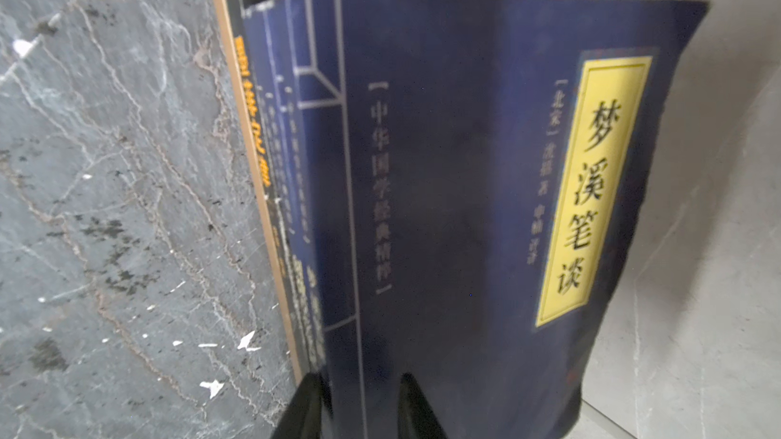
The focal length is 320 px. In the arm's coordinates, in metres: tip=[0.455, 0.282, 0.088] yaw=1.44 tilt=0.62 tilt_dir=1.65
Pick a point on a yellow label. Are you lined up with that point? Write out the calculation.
Yellow label: at (614, 78)
Where the gripper would land if it went straight down: (356, 389)
Error right in the image ≈ 0.083 m
Error up in the image ≈ 0.081 m
Image right, in the arm's axes = (cos(yaw), sin(yaw)) = (cos(1.44), sin(1.44)) = (0.130, 0.991)
Image up, in the arm's axes = (-sin(yaw), cos(yaw)) = (-0.991, 0.130)
Move = error right * image right + error up * image up = 0.083 * (0.130, 0.991) + 0.081 * (-0.991, 0.130) = (-0.069, 0.093) m
New position = tip + move = (0.455, 0.282) + (-0.069, 0.093) = (0.386, 0.375) m
Length of the move = sqrt((-0.069)^2 + 0.093^2) = 0.116 m
Lined up (within 0.02 m)? 0.116 >= 0.02, so no
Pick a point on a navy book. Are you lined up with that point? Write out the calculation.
Navy book: at (465, 118)
Where the gripper would land if it went straight down: (356, 389)
Error right in the image ≈ 0.027 m
Error up in the image ≈ 0.071 m
Image right, in the arm's axes = (cos(yaw), sin(yaw)) = (cos(1.44), sin(1.44)) = (0.130, 0.991)
Image up, in the arm's axes = (-sin(yaw), cos(yaw)) = (-0.991, 0.130)
Move = error right * image right + error up * image up = 0.027 * (0.130, 0.991) + 0.071 * (-0.991, 0.130) = (-0.067, 0.036) m
New position = tip + move = (0.455, 0.282) + (-0.067, 0.036) = (0.388, 0.318) m
Length of the move = sqrt((-0.067)^2 + 0.036^2) = 0.076 m
Lined up (within 0.02 m)? 0.076 >= 0.02, so no
